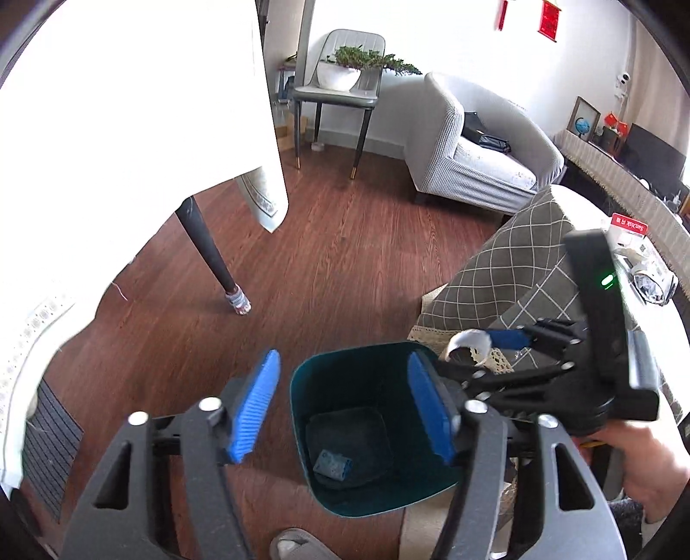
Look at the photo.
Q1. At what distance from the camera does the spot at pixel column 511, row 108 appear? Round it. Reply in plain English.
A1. The camera is separated from the spot at pixel column 511, row 108 by 102 cm.

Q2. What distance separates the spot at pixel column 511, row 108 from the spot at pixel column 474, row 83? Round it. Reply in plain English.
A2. A string stretched from the spot at pixel column 511, row 108 to the spot at pixel column 474, row 83 would measure 26 cm.

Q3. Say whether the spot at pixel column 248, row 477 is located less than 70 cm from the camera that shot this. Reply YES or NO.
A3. YES

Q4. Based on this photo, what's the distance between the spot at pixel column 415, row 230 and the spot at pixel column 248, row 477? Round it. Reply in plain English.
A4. The spot at pixel column 415, row 230 and the spot at pixel column 248, row 477 sit about 102 cm from each other.

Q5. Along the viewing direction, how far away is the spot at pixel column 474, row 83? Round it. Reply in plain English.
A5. The photo places the spot at pixel column 474, row 83 at a depth of 105 cm.

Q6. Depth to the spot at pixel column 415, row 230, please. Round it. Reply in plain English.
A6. The depth of the spot at pixel column 415, row 230 is 105 cm.

